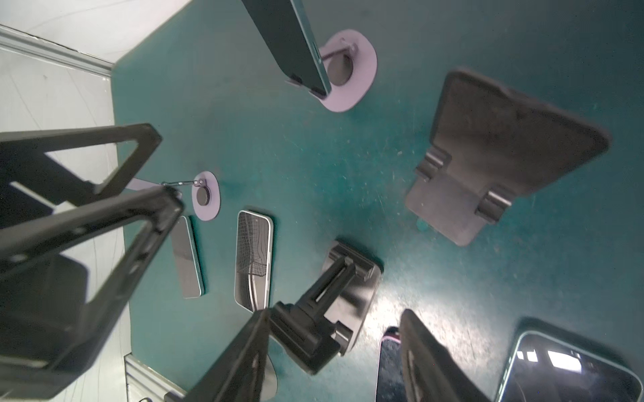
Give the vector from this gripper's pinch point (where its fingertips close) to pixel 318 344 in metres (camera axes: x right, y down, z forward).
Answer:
(-0.011, 0.061, 0.084)

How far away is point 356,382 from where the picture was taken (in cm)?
27.9

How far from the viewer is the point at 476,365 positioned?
21.7 centimetres

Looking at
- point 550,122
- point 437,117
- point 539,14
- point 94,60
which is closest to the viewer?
point 550,122

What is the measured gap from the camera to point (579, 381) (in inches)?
6.92

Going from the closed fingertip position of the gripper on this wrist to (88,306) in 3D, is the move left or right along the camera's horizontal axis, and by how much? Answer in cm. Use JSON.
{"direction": "left", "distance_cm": 11.0}

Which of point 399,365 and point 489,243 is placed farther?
point 399,365

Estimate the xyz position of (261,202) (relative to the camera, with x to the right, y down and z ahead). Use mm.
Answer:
(-111, 13, 348)

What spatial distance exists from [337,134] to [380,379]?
27.4 centimetres

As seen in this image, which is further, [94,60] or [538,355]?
[94,60]

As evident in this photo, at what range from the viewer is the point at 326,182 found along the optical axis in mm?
290

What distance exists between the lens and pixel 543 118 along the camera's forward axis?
0.09 m

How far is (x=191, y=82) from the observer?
0.43 meters

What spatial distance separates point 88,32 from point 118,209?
0.70 meters

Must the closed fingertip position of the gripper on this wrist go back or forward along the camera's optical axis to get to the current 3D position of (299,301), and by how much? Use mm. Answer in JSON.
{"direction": "forward", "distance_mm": 110}

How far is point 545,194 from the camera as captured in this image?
188 millimetres

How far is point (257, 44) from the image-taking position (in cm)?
34.2

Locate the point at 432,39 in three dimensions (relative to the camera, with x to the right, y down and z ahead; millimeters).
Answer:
(98, -144, 225)

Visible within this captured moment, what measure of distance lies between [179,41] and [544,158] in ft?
1.92

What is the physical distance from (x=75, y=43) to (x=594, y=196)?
94.4 centimetres

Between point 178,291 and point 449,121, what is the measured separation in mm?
571

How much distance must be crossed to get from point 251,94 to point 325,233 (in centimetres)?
23.2

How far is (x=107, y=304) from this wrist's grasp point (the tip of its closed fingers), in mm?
98

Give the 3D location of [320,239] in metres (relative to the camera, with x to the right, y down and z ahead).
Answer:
(-0.016, 0.056, 0.297)

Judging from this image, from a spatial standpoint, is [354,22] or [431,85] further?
[354,22]

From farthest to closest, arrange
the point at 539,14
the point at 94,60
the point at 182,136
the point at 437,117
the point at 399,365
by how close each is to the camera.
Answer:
the point at 94,60
the point at 182,136
the point at 399,365
the point at 539,14
the point at 437,117

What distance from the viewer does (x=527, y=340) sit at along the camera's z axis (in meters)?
0.19
